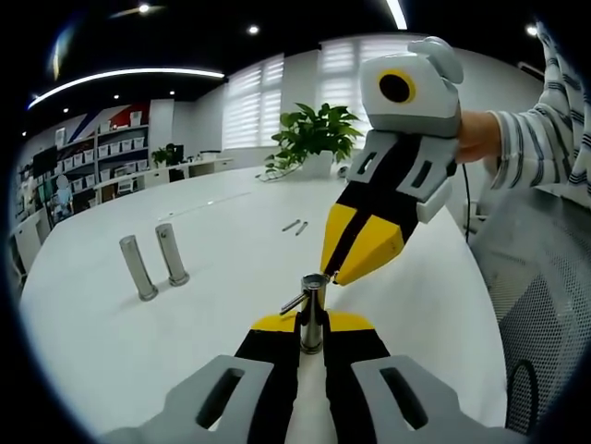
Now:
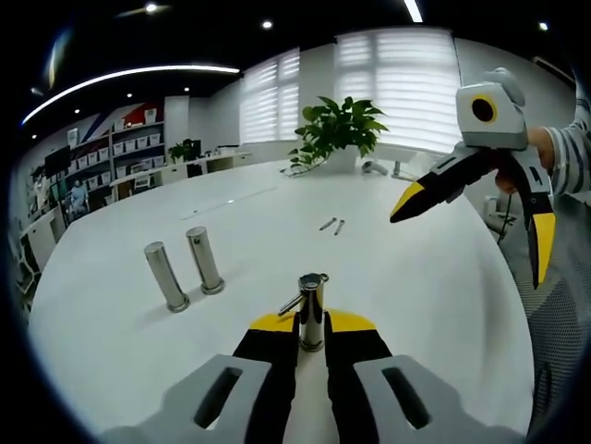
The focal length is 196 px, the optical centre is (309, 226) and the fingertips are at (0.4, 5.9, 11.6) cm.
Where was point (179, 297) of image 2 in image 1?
[148, 287]
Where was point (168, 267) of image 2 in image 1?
[140, 259]
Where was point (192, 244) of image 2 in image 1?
[160, 238]
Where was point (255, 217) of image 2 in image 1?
[226, 219]
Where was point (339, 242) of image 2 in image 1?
[299, 242]
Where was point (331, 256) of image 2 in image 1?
[291, 255]
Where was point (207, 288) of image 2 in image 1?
[173, 280]
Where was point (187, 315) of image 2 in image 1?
[155, 304]
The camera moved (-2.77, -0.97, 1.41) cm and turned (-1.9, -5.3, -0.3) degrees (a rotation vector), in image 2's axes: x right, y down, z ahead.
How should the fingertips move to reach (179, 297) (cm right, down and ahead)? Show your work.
In image 1: (148, 287)
Lens distortion: too large to triangulate
Estimated depth ~ 14.4 cm
Right of the camera ~ -12.0 cm
Down from the camera ~ 6.6 cm
From the fingertips = (right, down, depth) - fingertips = (-12.0, 6.6, 14.4) - (0.4, 5.9, 11.6) = (-12.4, 0.7, 2.8) cm
Is that point where the fingertips would close? no
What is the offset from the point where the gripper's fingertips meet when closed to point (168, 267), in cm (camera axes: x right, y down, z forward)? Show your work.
In image 1: (140, 259)
Lens distortion: too large to triangulate
Estimated depth ~ 13.4 cm
Right of the camera ~ -12.1 cm
Down from the camera ~ 3.5 cm
From the fingertips = (right, down, depth) - fingertips = (-12.1, 3.5, 13.4) - (0.4, 5.9, 11.6) = (-12.5, -2.4, 1.8) cm
Is that point where the fingertips would close? no
